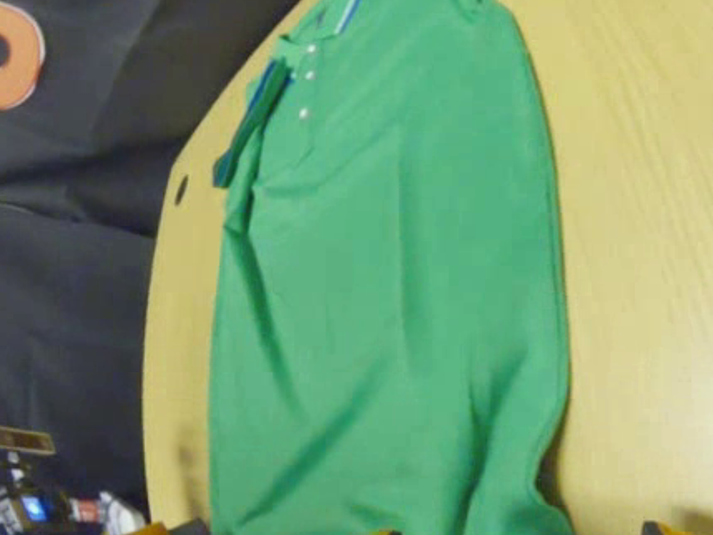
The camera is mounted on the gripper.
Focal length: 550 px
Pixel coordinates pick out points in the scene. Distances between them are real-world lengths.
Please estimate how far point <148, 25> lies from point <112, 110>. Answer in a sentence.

The Euclidean distance from point <148, 25> to point <112, 110> measures 22.6 centimetres.

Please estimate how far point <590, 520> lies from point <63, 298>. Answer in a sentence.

The Euclidean distance from point <590, 520> to point <63, 298> measures 108.6 centimetres.

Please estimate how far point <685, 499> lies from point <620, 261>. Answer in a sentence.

The Euclidean distance from point <685, 499> to point <620, 261> measures 8.9 centimetres.

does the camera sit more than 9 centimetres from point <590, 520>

yes

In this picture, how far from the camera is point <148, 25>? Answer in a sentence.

Judging by eye, point <148, 25> is 67.1 centimetres from the camera.

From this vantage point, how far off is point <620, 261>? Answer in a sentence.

Point <620, 261> is at a depth of 15.9 centimetres.

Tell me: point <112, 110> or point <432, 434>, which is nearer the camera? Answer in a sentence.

For point <112, 110> versus point <432, 434>, closer to the camera is point <432, 434>.

